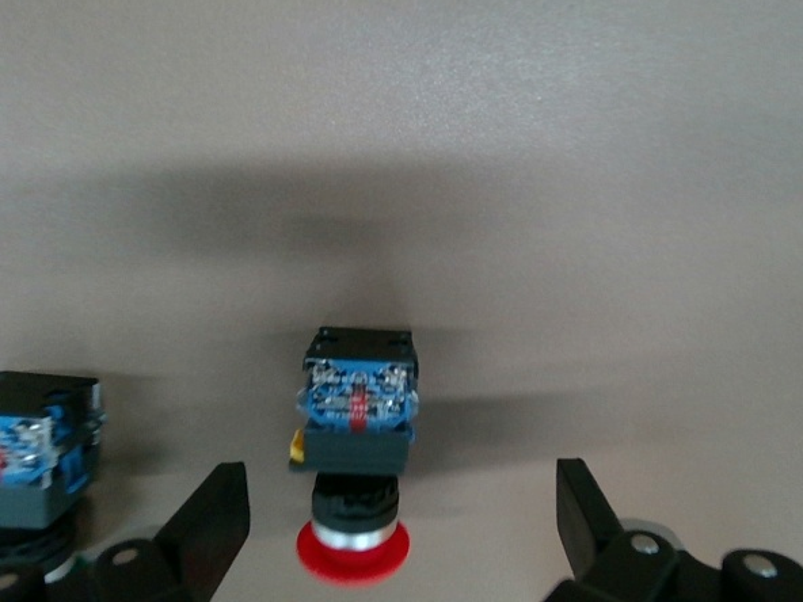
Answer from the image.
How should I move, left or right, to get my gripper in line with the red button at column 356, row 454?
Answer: left
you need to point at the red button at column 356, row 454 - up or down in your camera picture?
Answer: up
